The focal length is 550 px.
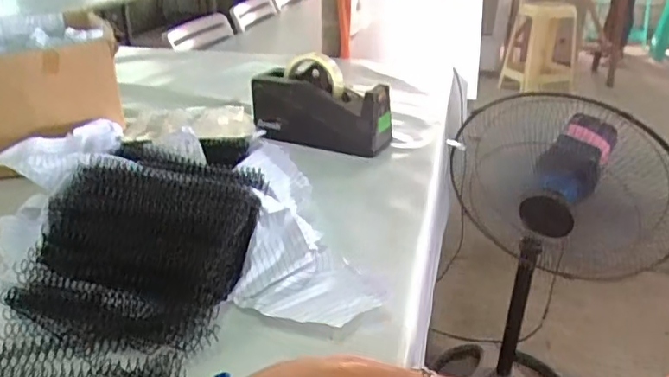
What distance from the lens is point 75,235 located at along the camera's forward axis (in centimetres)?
46.6

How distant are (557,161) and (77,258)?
74.9 cm

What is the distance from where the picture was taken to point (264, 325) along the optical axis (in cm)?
44.4

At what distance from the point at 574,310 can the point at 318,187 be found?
1.16 meters

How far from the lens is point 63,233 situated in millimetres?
468

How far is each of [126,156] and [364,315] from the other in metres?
0.30

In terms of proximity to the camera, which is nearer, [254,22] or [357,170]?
[357,170]

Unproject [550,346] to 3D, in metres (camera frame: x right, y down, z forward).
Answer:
(0.560, 0.410, 1.433)

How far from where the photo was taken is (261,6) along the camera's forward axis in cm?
213.0

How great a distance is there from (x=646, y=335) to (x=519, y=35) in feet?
5.59

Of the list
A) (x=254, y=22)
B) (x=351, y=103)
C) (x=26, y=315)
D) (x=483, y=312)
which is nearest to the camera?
(x=26, y=315)

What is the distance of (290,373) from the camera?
0.838ft

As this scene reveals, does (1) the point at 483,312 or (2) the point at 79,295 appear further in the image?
(1) the point at 483,312

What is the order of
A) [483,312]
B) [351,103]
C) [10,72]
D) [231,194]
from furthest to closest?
[483,312]
[351,103]
[10,72]
[231,194]

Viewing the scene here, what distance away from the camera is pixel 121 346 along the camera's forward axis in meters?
0.41

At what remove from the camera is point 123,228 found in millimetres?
469

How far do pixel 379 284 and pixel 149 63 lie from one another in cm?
103.6

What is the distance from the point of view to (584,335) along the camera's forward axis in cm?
148.2

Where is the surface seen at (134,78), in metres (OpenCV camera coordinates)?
(-0.487, -0.268, 1.341)

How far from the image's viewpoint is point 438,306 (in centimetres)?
163.2

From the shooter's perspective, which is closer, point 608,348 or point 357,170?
point 357,170

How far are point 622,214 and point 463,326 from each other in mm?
757

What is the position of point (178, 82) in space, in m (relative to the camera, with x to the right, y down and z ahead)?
(-0.375, -0.255, 1.327)
